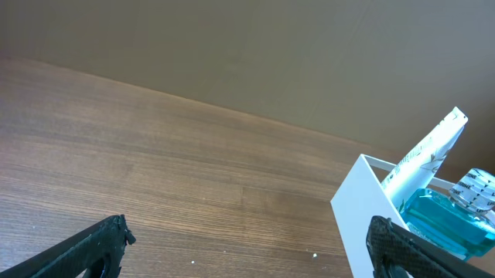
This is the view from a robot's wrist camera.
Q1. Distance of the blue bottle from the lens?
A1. 26.0 cm.

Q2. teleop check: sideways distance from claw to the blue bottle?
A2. Right 20.8 cm.

